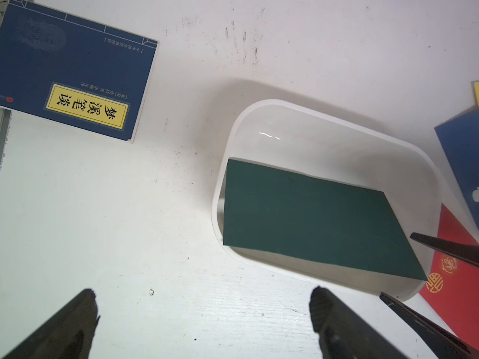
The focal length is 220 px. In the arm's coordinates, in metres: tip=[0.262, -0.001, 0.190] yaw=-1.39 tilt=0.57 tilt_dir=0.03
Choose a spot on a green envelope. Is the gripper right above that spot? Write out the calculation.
Green envelope: at (295, 215)
Going straight down, the gripper lands at: (195, 234)
Gap right in the picture: about 0.109 m
Gap up in the picture: about 0.024 m
Picture right, in the arm's axes = (cos(yaw), sin(yaw)) = (cos(-1.39), sin(-1.39)) = (0.180, -0.984)
Picture up, in the arm's axes = (-sin(yaw), cos(yaw)) = (0.984, 0.180)
Move = gap right * picture right + gap up * picture up = 0.109 * (0.180, -0.984) + 0.024 * (0.984, 0.180) = (0.043, -0.103) m
Goal = tip + move = (0.262, -0.001) + (0.043, -0.103) = (0.305, -0.104) m
Length of the move = sqrt(0.043^2 + (-0.103)^2) = 0.112 m
Lined up (within 0.02 m)? 0.112 >= 0.02, so no
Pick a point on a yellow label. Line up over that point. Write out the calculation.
Yellow label: at (71, 102)
Going straight down, the gripper lands at: (195, 234)
Gap right in the picture: about -0.151 m
Gap up in the picture: about 0.153 m
Picture right, in the arm's axes = (cos(yaw), sin(yaw)) = (cos(-1.39), sin(-1.39)) = (0.180, -0.984)
Picture up, in the arm's axes = (-sin(yaw), cos(yaw)) = (0.984, 0.180)
Move = gap right * picture right + gap up * picture up = -0.151 * (0.180, -0.984) + 0.153 * (0.984, 0.180) = (0.123, 0.176) m
Goal = tip + move = (0.262, -0.001) + (0.123, 0.176) = (0.385, 0.175) m
Length of the move = sqrt(0.123^2 + 0.176^2) = 0.215 m
Already lined up (within 0.02 m)? 0.215 >= 0.02, so no
